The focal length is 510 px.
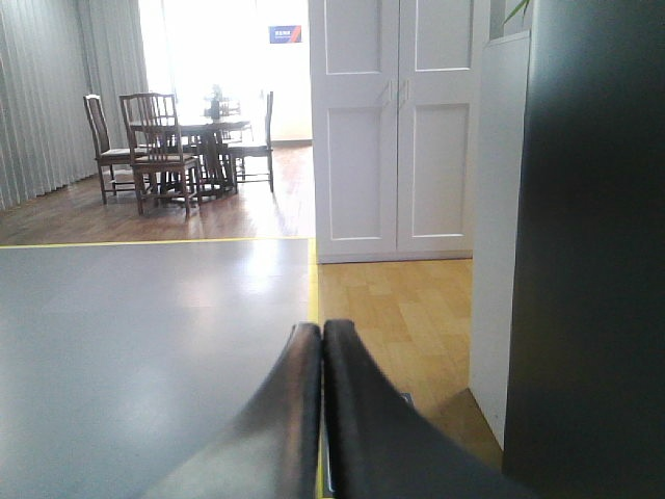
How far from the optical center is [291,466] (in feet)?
0.205

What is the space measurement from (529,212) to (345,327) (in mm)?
1015

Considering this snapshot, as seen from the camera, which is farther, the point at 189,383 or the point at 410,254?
the point at 410,254

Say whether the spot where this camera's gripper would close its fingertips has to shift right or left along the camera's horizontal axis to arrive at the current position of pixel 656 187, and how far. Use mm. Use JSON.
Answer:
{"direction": "right", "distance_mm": 437}

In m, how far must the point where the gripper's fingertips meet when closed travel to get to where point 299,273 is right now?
2.563

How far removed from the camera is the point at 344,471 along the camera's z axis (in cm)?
6.7

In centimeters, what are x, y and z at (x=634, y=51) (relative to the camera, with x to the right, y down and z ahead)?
(41.9, -23.6, 67.6)

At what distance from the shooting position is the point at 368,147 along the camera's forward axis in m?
2.655

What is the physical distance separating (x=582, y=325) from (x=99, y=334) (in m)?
1.902

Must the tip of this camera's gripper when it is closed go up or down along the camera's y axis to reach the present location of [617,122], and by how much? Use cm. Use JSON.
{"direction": "up", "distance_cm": 18.1}

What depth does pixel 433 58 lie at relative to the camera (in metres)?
2.500

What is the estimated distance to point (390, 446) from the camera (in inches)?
2.66

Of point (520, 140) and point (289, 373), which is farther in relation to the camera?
point (520, 140)

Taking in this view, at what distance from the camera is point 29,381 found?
1866 mm

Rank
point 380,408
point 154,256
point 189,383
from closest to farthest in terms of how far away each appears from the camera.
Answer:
1. point 380,408
2. point 189,383
3. point 154,256

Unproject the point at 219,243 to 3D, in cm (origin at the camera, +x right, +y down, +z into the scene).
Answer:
(-63.8, 9.9, 327.3)

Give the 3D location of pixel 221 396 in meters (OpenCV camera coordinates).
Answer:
(-0.320, 0.555, 1.684)

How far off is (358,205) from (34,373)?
1672 mm

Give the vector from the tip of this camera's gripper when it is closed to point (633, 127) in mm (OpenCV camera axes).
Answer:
(427, -168, 573)

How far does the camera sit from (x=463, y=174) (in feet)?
8.824

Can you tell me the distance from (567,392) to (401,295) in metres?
1.466

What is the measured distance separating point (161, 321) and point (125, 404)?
59.5 centimetres

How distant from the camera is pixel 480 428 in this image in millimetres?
1483

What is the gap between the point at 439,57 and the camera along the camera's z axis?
8.196 feet

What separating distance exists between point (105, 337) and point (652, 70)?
207.3 centimetres

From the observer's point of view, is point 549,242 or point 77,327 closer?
point 549,242

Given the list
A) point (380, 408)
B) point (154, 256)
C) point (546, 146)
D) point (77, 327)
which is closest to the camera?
point (380, 408)
